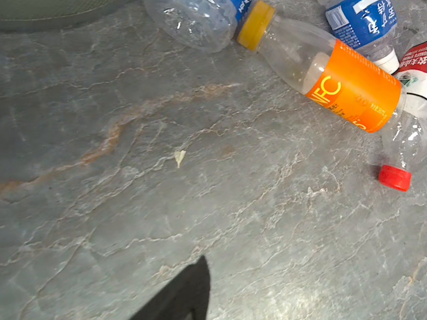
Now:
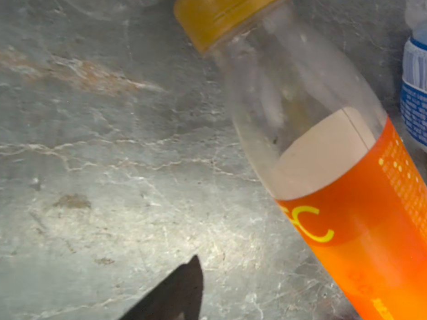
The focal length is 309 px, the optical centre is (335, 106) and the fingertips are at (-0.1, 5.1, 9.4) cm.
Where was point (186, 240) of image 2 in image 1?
[281, 150]
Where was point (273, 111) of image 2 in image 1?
[295, 56]
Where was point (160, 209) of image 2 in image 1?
[263, 139]
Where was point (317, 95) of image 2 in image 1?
[307, 41]
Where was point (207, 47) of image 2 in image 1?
[259, 42]
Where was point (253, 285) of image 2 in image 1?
[322, 162]
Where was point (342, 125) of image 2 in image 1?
[321, 44]
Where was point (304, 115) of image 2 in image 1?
[307, 53]
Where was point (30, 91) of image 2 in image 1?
[191, 107]
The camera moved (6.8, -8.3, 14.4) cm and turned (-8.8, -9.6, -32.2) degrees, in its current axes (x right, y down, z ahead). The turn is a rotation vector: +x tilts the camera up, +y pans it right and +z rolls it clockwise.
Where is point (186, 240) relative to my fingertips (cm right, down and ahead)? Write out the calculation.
In image 1: (281, 150)
Lens distortion: small
Corrected for the turn = (281, 150) rotated by (8.8, 9.6, 32.2) degrees = (329, 84)
Shift in y = 84 - 240 = -156 px
Pixels from centre = 84 - 106 = -22 px
Depth = (focal length × move down - pixels from centre × move ahead) / shift = (309 × (-8.3) - (-22) × 14.4) / (-156) = (-2564.7 - (-316.8)) / (-156) = -2247.9 / (-156) = 14.4 cm
Right of the camera ≈ -6.9 cm
Down from the camera ≈ 5.9 cm
Offset = (right, down, depth) - fingertips = (-6.9, 5.9, 14.4) - (-0.1, 5.1, 9.4) = (-6.8, 0.8, 5.0) cm
Is that point where the fingertips would close? no
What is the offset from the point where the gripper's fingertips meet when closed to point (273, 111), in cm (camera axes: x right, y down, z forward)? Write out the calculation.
In image 1: (295, 56)
Lens distortion: small
Corrected for the turn = (295, 56) rotated by (8.8, 9.6, 32.2) degrees = (391, 8)
Shift in x = 391 - 273 = 118 px
Pixels from centre = 391 - 335 = 56 px
Depth = (focal length × move right - pixels from centre × move ahead) / shift = (309 × 6.8 - 56 × 14.4) / 118 = (2101.2 - 806.4) / 118 = 1294.8 / 118 = 11.0 cm
Right of the camera = (x - centre x) × depth / focal length = (273 - 335) × 11.0 / 309 = -2.2 cm
Down from the camera = (y - centre y) × depth / focal length = (111 - 106) × 11.0 / 309 = 0.2 cm
Offset = (right, down, depth) - fingertips = (-2.2, 0.2, 11.0) - (-0.1, 5.1, 9.4) = (-2.1, -4.9, 1.6) cm
Is that point where the fingertips would close? no
